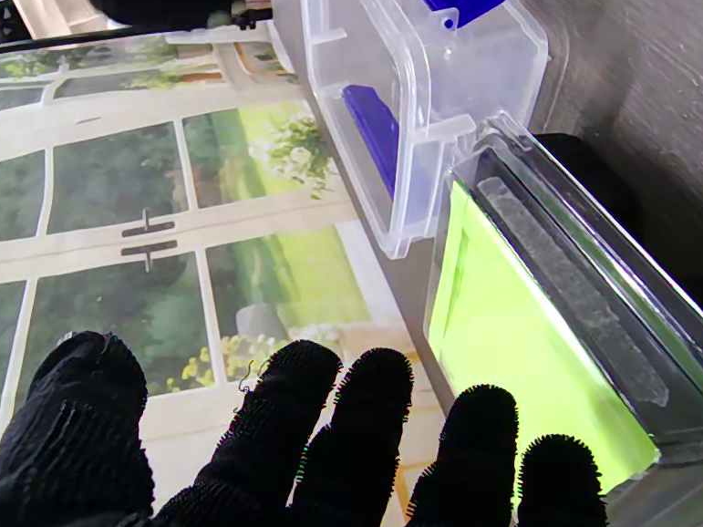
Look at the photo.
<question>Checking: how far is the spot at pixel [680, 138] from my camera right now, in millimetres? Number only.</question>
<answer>178</answer>
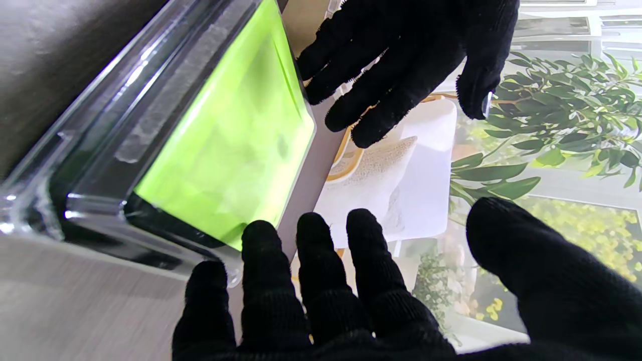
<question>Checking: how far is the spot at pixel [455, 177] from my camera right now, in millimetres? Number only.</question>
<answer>408</answer>
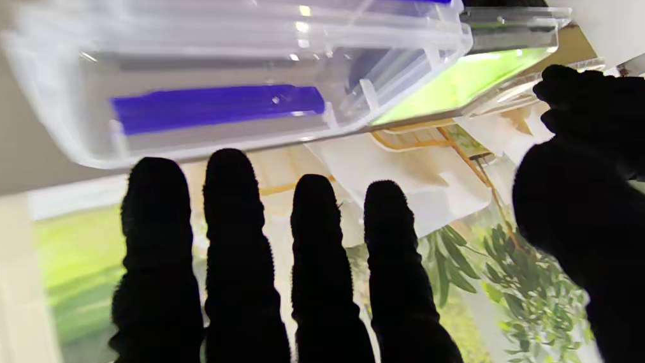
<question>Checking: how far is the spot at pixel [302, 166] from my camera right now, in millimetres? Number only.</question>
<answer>551</answer>
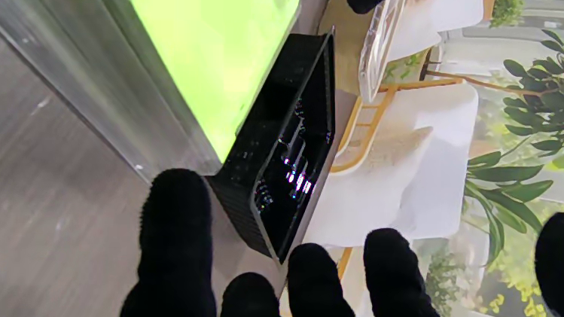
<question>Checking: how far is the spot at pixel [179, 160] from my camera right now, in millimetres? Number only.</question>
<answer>217</answer>
